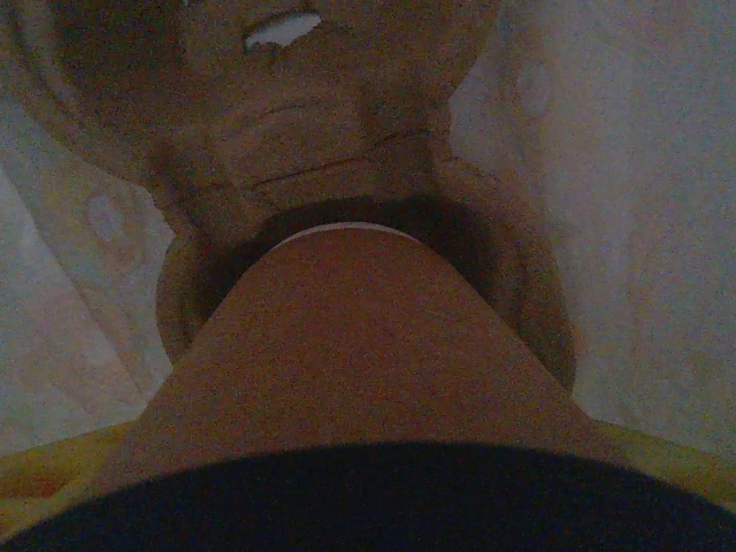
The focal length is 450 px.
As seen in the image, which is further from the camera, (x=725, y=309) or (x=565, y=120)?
(x=725, y=309)

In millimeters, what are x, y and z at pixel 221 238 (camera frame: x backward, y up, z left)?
(-123, 10, 39)

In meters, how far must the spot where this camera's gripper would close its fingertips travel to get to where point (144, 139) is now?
0.088

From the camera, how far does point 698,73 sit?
0.131 meters

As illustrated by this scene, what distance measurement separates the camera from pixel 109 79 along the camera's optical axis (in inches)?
4.08

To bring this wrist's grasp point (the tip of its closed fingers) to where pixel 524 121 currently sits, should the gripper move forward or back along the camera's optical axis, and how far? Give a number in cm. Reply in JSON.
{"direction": "forward", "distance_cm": 4.4}

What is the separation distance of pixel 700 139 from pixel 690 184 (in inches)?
0.56

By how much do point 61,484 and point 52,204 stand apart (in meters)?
0.118

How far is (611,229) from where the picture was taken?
0.502ft

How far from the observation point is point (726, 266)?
159 millimetres

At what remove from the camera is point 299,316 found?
7.2cm

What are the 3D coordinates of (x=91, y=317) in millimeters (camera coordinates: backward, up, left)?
(-170, -16, 104)

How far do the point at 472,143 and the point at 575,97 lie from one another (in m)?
0.033

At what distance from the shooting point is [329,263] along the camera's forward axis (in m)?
0.090

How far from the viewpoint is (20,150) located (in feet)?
0.466

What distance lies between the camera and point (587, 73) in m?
0.131

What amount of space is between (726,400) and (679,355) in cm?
3.5

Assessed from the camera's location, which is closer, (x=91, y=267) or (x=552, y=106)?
(x=552, y=106)

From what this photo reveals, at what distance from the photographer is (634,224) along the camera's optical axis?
0.152m

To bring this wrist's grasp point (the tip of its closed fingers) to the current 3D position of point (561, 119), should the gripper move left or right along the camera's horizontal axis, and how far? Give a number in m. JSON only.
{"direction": "right", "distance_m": 0.058}

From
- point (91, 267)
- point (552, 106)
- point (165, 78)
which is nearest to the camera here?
point (165, 78)

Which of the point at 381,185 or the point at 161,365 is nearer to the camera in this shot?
the point at 381,185

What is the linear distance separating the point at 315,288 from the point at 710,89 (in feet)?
0.444

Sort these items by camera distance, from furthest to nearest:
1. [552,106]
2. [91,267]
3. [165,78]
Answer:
[91,267]
[552,106]
[165,78]

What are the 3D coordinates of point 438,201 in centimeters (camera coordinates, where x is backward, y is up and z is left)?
(-12.2, 2.0, -2.0)

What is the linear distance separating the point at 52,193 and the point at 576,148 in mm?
171

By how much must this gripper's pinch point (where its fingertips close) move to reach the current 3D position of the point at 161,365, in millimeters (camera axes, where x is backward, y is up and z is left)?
(-85, -2, 83)
